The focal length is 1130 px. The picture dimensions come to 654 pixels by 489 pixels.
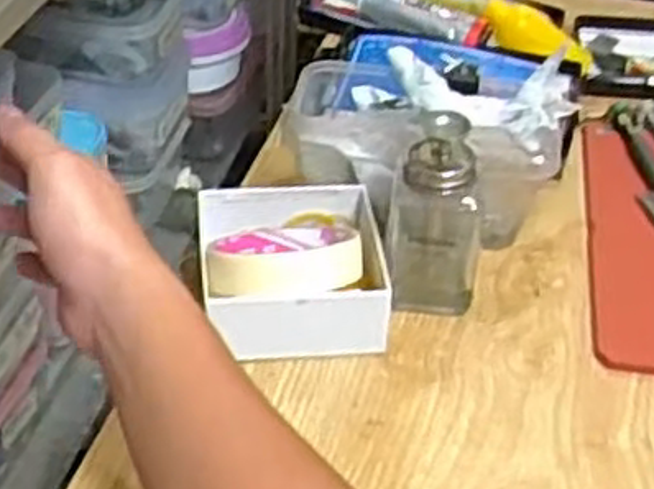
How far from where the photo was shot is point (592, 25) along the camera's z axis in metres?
0.911

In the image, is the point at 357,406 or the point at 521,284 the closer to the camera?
the point at 357,406

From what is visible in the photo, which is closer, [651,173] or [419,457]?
[419,457]

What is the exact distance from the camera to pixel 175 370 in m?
0.467

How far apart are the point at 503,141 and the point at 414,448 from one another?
18.7 cm

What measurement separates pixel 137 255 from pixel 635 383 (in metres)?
0.279

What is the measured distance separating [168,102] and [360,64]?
197mm

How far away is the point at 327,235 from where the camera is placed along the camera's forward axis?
0.651 metres

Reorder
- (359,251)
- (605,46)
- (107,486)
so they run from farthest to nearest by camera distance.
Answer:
1. (605,46)
2. (359,251)
3. (107,486)

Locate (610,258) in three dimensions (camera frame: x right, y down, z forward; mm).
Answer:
(184, 9, 736)

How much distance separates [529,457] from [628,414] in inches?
2.37

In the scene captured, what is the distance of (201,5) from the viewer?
0.946 meters

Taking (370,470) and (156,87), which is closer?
(370,470)

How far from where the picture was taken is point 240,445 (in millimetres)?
434

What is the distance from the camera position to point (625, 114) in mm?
762

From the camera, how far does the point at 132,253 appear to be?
1.649 feet

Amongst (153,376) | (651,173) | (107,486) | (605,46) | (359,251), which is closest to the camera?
(153,376)

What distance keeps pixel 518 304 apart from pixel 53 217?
0.281 m

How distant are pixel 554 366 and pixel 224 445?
9.52 inches

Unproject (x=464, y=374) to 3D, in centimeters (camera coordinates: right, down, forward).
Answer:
(7.4, 7.1, 61.3)

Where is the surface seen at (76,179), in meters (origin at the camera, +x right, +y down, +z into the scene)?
(-0.115, -0.030, 0.514)

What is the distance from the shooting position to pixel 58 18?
0.867 m

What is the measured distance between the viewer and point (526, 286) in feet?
2.184
